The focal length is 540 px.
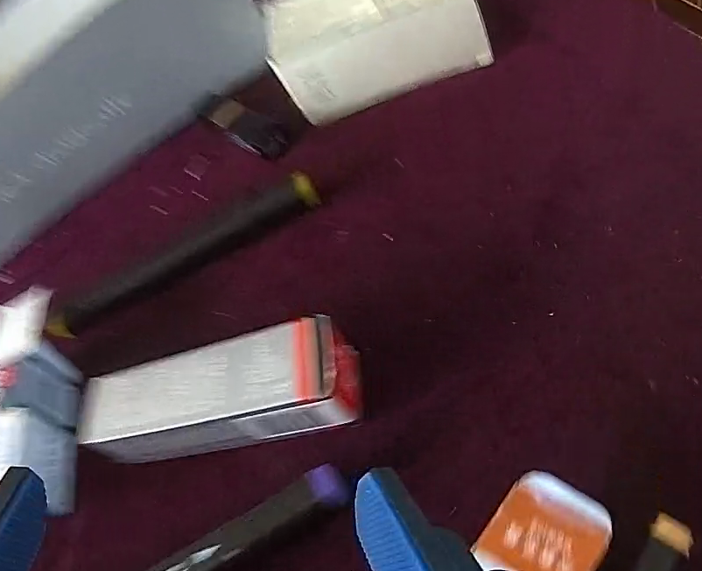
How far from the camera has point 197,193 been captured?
260mm

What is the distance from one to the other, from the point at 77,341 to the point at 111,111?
0.424 ft

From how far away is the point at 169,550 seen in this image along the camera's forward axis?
0.156 metres

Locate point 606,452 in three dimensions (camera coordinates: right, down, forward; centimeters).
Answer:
(7.2, 4.1, 13.0)

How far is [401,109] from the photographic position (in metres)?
0.235

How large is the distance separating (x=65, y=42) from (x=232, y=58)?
0.298 ft

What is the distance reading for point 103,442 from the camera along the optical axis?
0.160m

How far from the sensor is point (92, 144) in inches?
10.86

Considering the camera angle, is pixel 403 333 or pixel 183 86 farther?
pixel 183 86

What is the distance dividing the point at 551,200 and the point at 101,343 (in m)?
0.198

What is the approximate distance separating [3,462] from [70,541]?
0.041m

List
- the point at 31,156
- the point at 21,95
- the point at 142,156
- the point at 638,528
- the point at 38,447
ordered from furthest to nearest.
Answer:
the point at 142,156
the point at 31,156
the point at 21,95
the point at 38,447
the point at 638,528

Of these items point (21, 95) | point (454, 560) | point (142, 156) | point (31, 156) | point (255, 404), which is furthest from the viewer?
point (142, 156)

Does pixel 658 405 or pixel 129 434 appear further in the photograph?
pixel 129 434

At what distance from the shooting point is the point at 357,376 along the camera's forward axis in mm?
166

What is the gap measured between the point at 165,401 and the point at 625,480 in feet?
0.454

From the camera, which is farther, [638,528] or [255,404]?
[255,404]

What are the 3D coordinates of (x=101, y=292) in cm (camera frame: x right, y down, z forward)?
(-11.2, 0.2, 22.6)

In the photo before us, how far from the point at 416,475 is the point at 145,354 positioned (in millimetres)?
126

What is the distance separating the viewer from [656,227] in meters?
0.158

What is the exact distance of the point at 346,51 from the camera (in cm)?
22.1

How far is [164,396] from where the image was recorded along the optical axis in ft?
0.525

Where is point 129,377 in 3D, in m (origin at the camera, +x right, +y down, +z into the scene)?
(-0.074, 0.031, 0.169)
